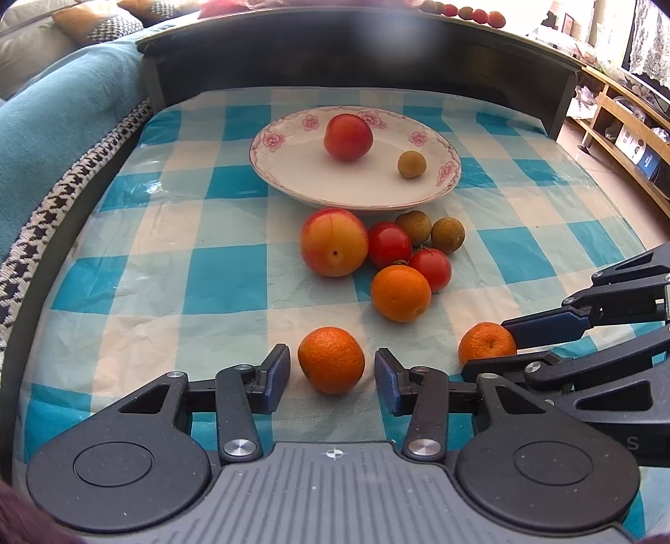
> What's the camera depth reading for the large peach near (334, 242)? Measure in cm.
18.4
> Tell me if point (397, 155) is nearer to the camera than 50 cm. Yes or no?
yes
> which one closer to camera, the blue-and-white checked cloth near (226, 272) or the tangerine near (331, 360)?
tangerine
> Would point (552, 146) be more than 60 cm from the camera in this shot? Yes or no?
no
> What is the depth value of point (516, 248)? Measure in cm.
22.9
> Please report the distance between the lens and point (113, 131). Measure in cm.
26.6
